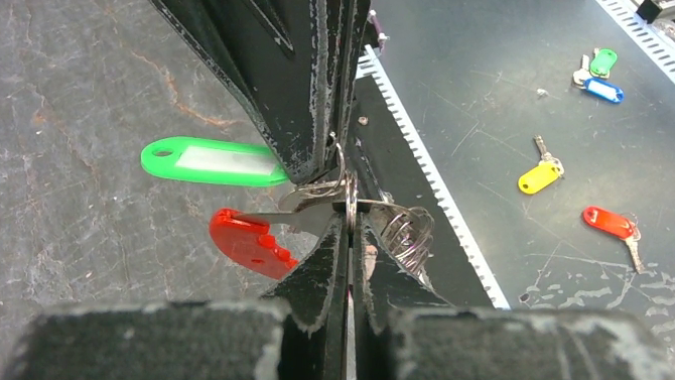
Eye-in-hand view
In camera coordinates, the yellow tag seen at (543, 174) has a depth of 459 millimeters.
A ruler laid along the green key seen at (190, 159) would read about 43 millimeters.
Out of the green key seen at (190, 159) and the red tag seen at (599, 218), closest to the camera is the green key.
